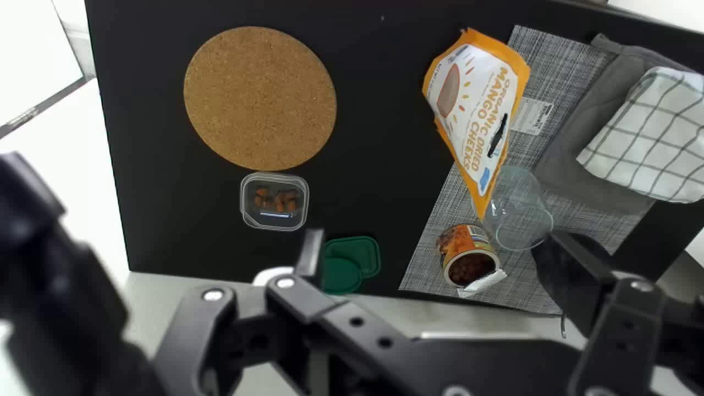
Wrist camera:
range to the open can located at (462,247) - 22.7 inches
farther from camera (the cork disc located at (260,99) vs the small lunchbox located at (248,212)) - the small lunchbox
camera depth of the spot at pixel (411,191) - 22.8 inches
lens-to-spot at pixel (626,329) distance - 3.5 inches
